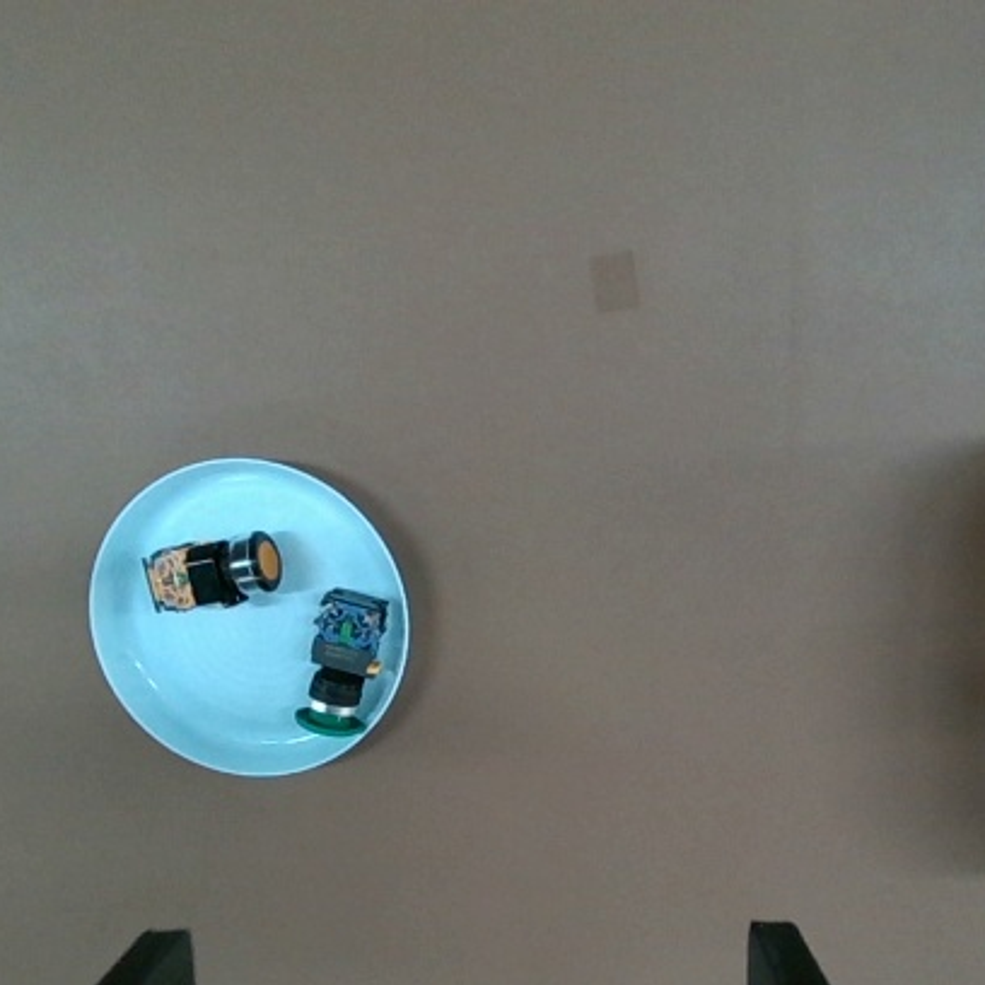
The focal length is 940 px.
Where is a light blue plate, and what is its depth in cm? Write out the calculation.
Location: (208, 677)
Edges: (90, 618), (406, 618)
Span in pixels = 406 - 90 = 316 px
Physical span: about 18.3 cm
Depth = focal length * physical span / span in pixels = 940 * 18.3 / 316 = 54.4 cm
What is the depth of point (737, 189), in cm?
48.4
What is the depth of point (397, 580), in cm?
51.9
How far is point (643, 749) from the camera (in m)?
0.545
